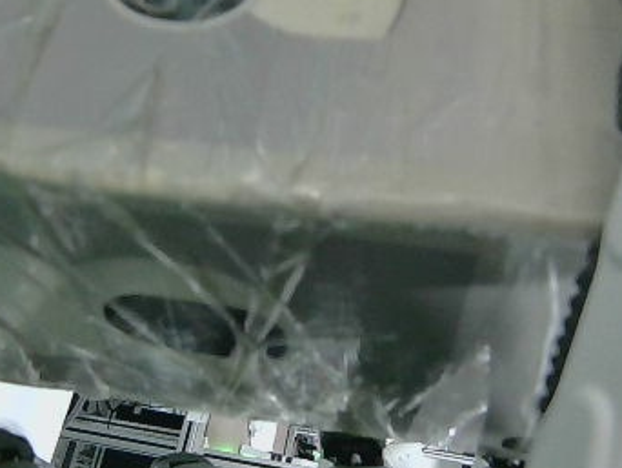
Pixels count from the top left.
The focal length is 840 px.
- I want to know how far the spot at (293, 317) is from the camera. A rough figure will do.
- 120 millimetres
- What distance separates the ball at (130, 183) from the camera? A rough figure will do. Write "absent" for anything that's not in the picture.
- absent
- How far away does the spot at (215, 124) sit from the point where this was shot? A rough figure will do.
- 103 millimetres
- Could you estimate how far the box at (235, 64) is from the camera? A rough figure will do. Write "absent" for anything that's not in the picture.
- 105 millimetres
